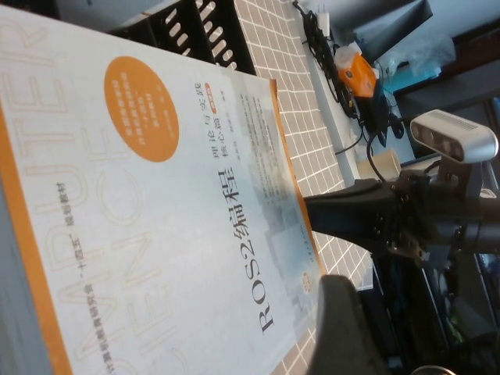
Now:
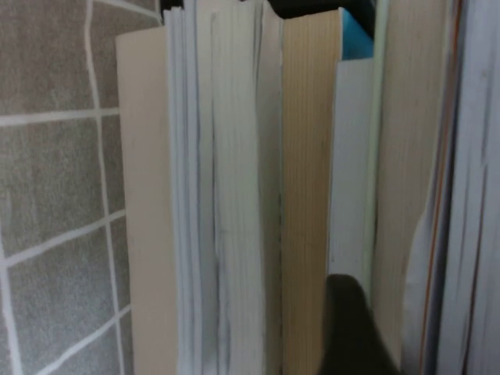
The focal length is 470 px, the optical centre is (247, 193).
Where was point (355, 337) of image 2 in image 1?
on the gripper
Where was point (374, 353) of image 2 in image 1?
on the gripper
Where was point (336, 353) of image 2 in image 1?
on the gripper
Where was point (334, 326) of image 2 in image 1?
on the gripper
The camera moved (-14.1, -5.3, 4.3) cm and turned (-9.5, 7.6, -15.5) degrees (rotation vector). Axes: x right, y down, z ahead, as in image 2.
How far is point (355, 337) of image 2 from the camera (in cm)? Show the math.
Match in image 1: it moves with the camera, so can't triangulate
Depth by eye ≈ 8.3 cm
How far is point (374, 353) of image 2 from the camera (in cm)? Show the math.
Match in image 1: it moves with the camera, so can't triangulate
Depth by eye ≈ 7.8 cm
